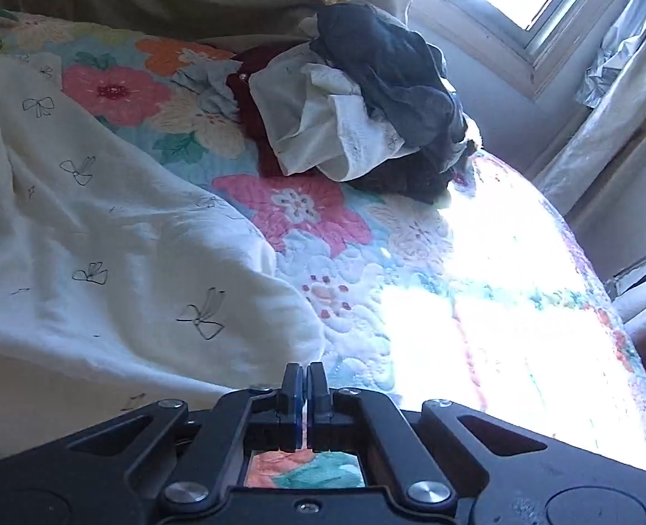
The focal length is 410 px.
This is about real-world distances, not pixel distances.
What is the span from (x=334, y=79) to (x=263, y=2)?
0.356m

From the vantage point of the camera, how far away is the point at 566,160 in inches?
46.82

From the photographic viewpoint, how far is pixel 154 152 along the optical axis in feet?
1.333

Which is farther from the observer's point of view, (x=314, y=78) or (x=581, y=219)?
(x=581, y=219)

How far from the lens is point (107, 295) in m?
0.234

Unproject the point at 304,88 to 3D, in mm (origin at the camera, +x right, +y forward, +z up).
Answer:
(-22, 495, 223)

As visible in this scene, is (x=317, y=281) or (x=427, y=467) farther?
(x=317, y=281)

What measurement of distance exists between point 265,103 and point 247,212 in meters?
0.173

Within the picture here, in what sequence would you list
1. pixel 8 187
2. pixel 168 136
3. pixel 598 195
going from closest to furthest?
pixel 8 187 < pixel 168 136 < pixel 598 195

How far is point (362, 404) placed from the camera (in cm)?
9.2

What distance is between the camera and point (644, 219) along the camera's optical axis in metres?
1.117

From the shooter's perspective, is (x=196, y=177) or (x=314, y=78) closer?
(x=196, y=177)

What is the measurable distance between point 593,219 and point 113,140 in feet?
5.016

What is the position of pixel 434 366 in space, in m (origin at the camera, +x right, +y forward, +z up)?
(0.112, 0.391, -0.102)

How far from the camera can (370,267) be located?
1.442 ft

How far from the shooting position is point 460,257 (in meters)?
0.554

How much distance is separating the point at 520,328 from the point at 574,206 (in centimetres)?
101.2

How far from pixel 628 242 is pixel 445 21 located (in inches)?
38.04

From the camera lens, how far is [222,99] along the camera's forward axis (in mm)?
518

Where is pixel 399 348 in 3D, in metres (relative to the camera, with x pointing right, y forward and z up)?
(0.074, 0.384, -0.082)

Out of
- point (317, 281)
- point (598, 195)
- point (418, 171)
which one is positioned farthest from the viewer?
point (598, 195)

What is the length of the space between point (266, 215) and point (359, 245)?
0.109 meters

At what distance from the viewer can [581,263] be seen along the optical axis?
2.729 ft
